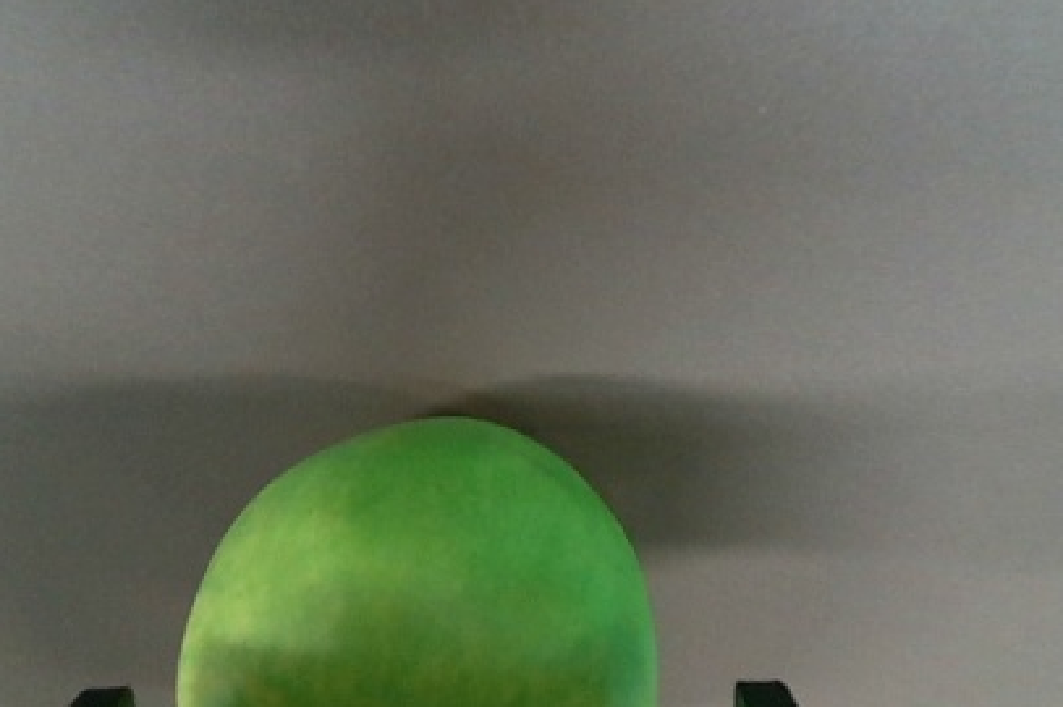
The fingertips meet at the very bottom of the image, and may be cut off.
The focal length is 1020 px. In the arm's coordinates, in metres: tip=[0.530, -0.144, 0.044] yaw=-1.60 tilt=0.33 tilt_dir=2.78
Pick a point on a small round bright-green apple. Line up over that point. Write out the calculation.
Small round bright-green apple: pixel (420, 658)
Spot straight below the gripper: (437, 702)
Offset right in the picture ~ 0.000 m
Offset up in the picture ~ 0.018 m
Picture right, in the arm's axes = (cos(yaw), sin(yaw)) = (cos(-1.60), sin(-1.60)) = (-0.029, -1.000)
Picture up, in the arm's axes = (-sin(yaw), cos(yaw)) = (1.000, -0.029)
Move = offset right * picture right + offset up * picture up = 0.000 * (-0.029, -1.000) + 0.018 * (1.000, -0.029) = (0.018, -0.001) m
New position = tip + move = (0.530, -0.144) + (0.018, -0.001) = (0.548, -0.145) m
Length of the move = sqrt(0.018**2 + (-0.001)**2) = 0.018 m
Lined up already (within 0.02 m)? 0.018 < 0.02, so yes
